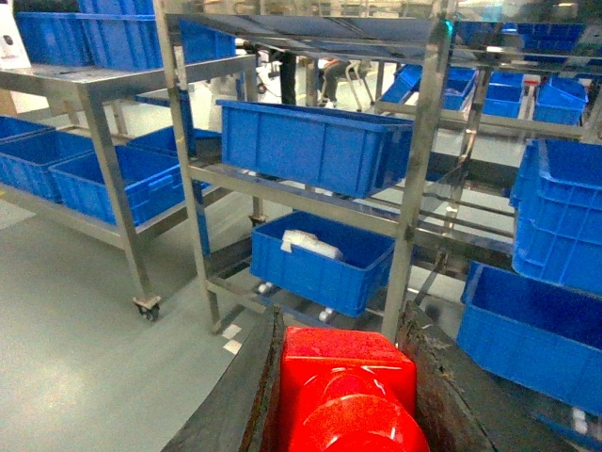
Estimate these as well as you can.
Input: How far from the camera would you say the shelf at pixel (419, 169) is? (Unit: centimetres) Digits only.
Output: 74
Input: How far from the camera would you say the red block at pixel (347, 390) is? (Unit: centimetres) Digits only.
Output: 8
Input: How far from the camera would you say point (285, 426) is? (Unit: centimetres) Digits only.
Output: 8
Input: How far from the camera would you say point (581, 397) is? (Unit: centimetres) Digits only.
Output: 90
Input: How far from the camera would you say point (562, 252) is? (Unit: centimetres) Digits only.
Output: 57
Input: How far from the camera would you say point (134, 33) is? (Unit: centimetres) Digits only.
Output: 124
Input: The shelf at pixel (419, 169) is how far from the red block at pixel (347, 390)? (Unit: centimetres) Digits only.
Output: 72
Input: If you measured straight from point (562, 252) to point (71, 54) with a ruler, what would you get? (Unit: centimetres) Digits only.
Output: 168
